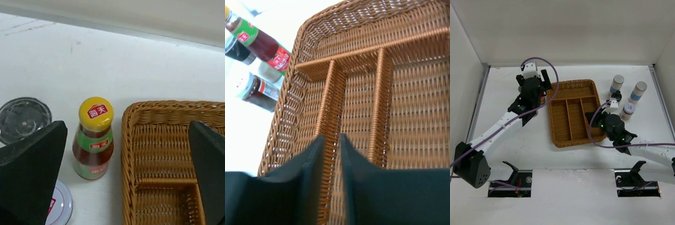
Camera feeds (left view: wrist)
* **measured depth of the white lid at pixel x=61, y=206 (centimetres):** 28.3
* **the white lid at pixel x=61, y=206 offset left or right (centimetres; use signs: + is right):** -7.7
